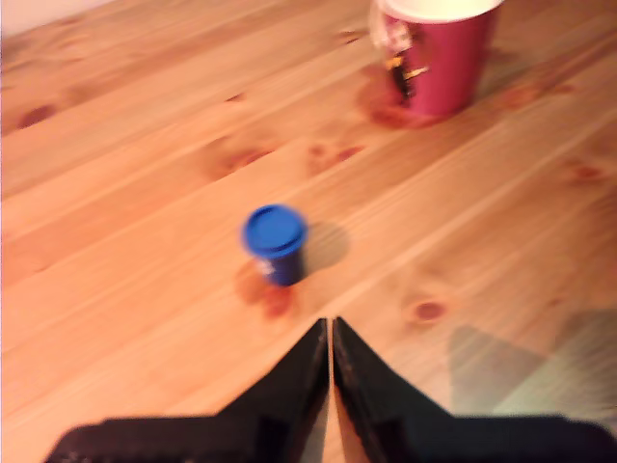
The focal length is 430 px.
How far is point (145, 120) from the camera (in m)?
0.39
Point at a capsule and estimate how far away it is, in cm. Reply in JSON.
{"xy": [275, 241], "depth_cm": 23.3}
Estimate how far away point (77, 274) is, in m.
0.28
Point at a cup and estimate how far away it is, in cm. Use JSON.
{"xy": [436, 52], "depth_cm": 30.8}
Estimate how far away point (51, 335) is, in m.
0.26
